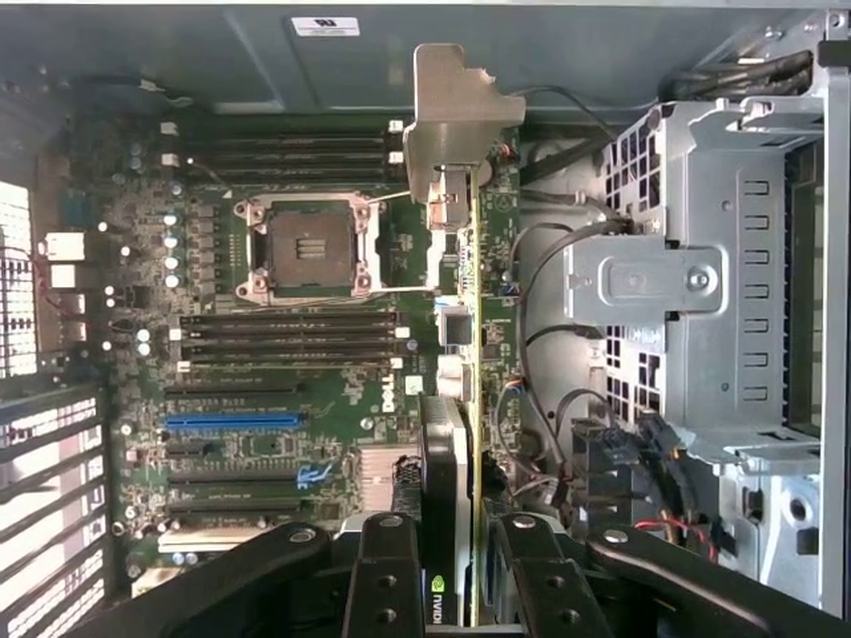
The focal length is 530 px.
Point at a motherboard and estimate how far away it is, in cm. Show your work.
Position in the image: (266, 346)
Edges: (99, 353), (515, 353)
Apparent span = 515 - 99 = 416 px
True span: about 28.4 cm
Distance = focal length * true span / apparent span = 530 * 28.4 / 416 = 36.2 cm
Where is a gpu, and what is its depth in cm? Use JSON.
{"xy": [454, 465], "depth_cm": 12.9}
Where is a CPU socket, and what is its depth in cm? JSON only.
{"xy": [307, 250], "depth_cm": 35.5}
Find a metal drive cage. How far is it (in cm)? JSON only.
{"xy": [705, 279], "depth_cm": 28.5}
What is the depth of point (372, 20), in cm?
23.5
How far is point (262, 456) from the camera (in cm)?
36.1
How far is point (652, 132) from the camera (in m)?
0.297
